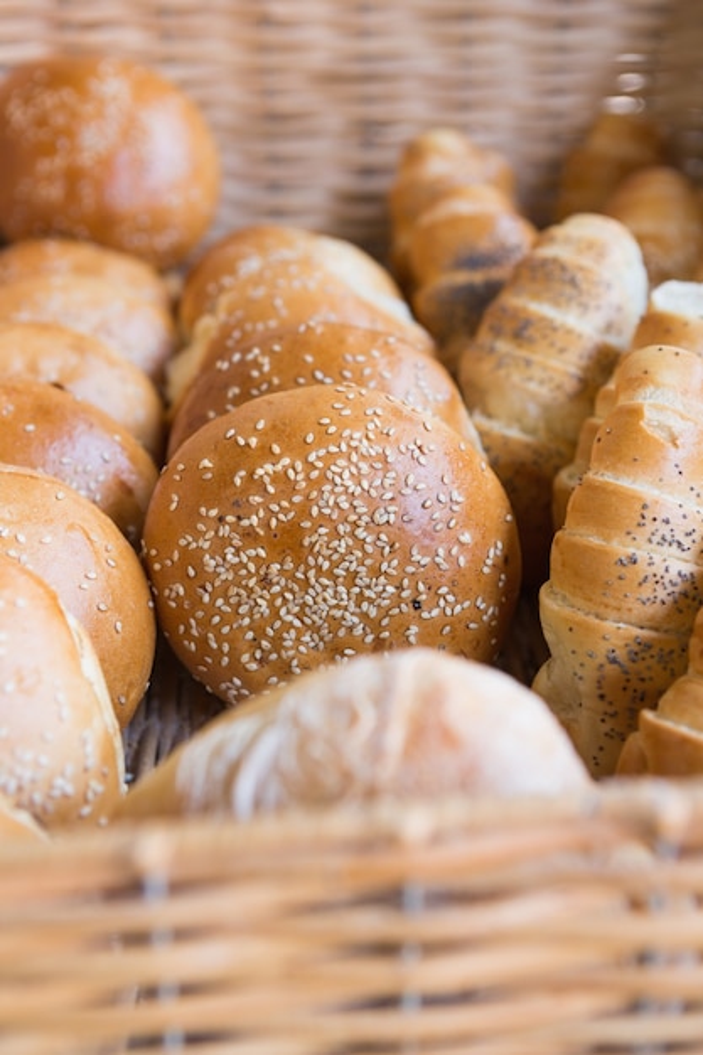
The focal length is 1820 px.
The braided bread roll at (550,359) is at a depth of 56.1 cm.
